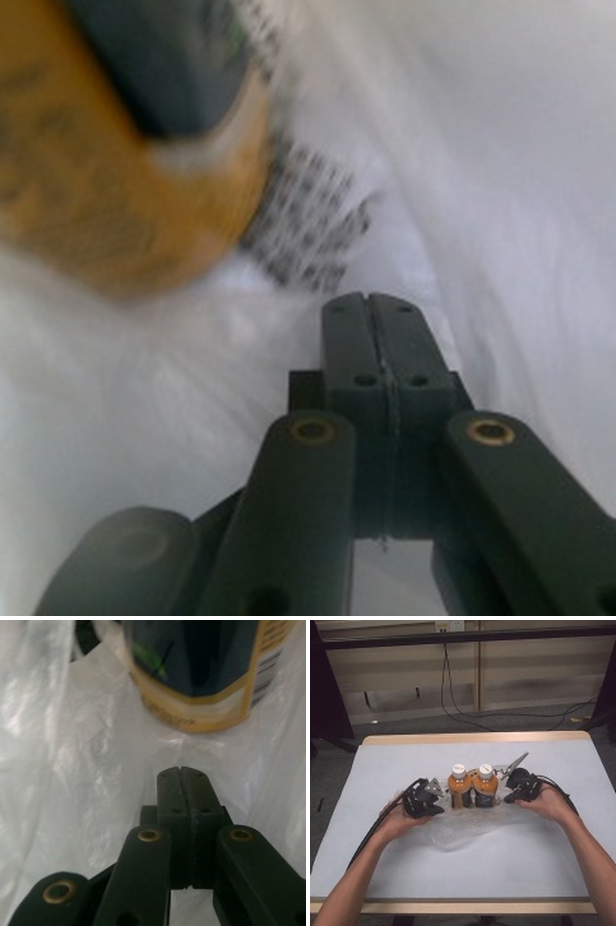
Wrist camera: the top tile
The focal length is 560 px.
point 313,290 distance to camera - 13.5 cm.
depth of point 21,292 - 13.7 cm.
camera-to-point 261,310 distance - 13.5 cm.
